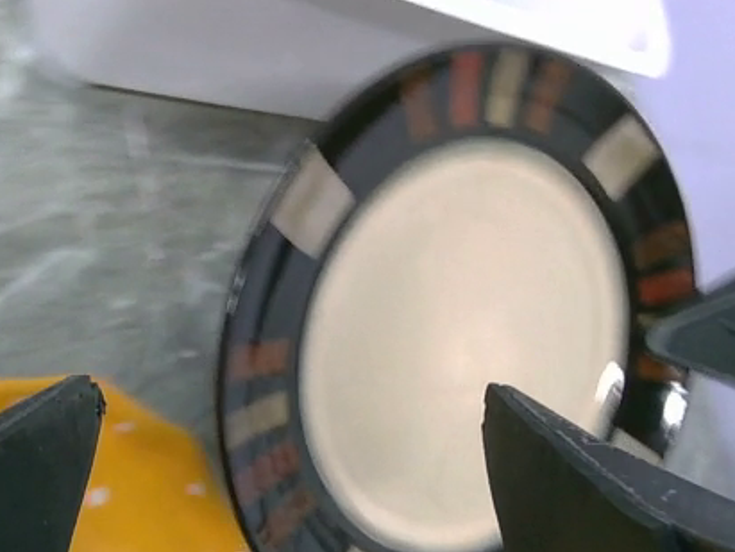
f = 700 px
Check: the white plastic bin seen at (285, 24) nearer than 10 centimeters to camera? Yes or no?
no
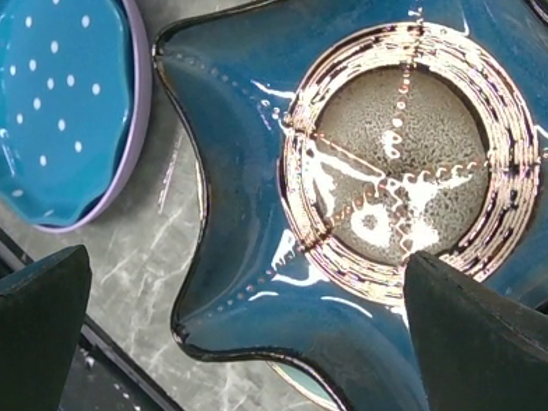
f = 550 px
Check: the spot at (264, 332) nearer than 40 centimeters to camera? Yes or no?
yes
